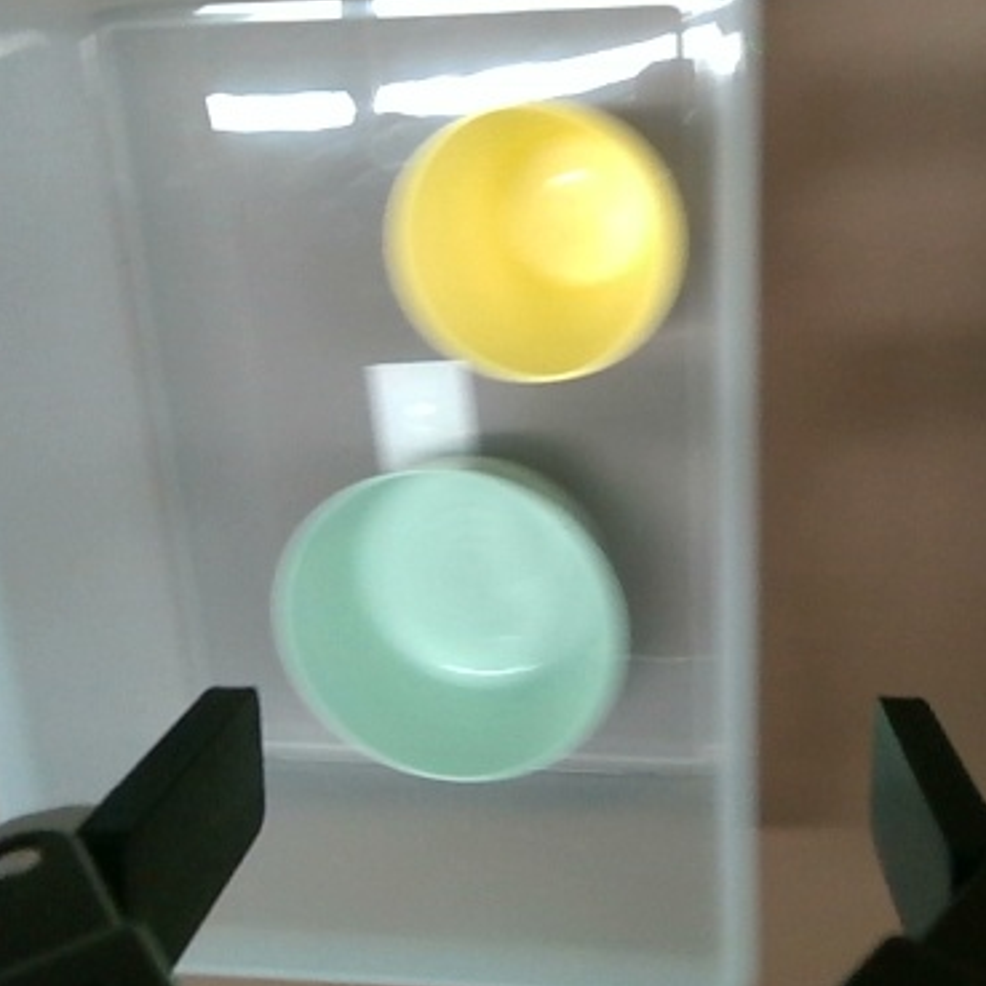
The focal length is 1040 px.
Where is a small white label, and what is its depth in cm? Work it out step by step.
Pixel: (423, 402)
Endpoints: (373, 418), (474, 405)
Size in the image = √((474 - 373)² + (418 - 405)²) = 102 px
Actual size ≈ 3.9 cm
Depth = focal length × actual size / size in the image = 1040 × 3.9 / 102 = 39.8 cm
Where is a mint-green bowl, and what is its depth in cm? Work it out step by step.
Pixel: (447, 602)
Endpoints: (416, 468), (485, 778)
Size in the image = √((485 - 416)² + (778 - 468)²) = 318 px
Actual size ≈ 11.6 cm
Depth = focal length × actual size / size in the image = 1040 × 11.6 / 318 = 37.9 cm
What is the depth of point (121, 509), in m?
0.379
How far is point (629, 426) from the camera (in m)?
0.379
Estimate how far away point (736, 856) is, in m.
0.336
